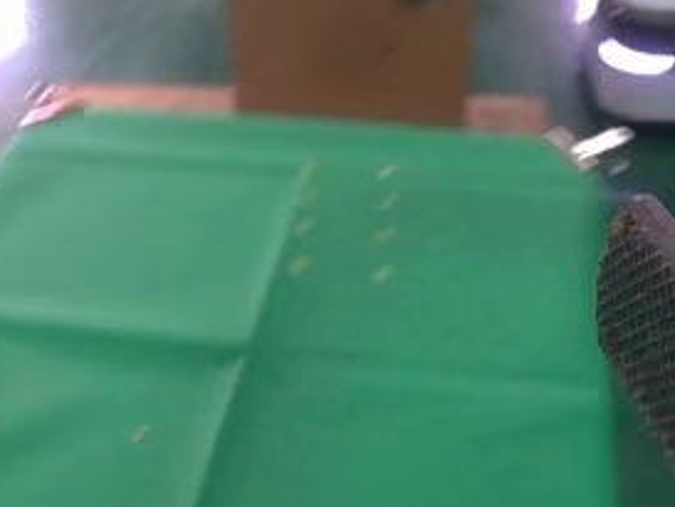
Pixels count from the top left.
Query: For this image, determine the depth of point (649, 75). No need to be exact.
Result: 2330 mm.
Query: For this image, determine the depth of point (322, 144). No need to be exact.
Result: 1120 mm.
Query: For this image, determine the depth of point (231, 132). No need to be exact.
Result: 1129 mm.
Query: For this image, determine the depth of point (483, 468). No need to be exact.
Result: 779 mm.
